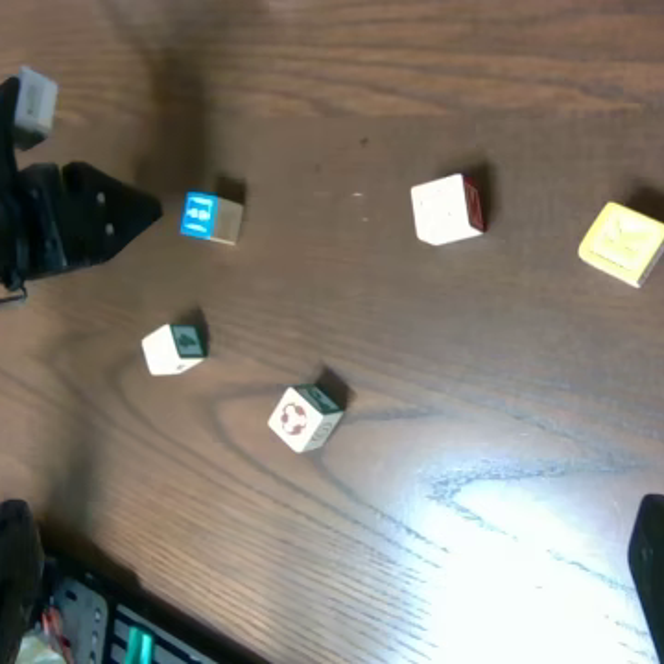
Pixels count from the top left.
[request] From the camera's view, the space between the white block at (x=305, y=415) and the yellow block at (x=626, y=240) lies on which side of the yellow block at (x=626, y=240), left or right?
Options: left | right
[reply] left
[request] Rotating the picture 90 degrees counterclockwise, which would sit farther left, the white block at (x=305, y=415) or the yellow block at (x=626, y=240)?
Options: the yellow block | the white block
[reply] the yellow block
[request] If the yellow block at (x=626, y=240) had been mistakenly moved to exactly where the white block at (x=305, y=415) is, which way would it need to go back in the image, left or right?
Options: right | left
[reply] right
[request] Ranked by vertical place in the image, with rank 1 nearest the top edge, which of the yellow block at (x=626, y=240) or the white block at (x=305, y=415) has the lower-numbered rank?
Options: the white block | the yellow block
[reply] the yellow block
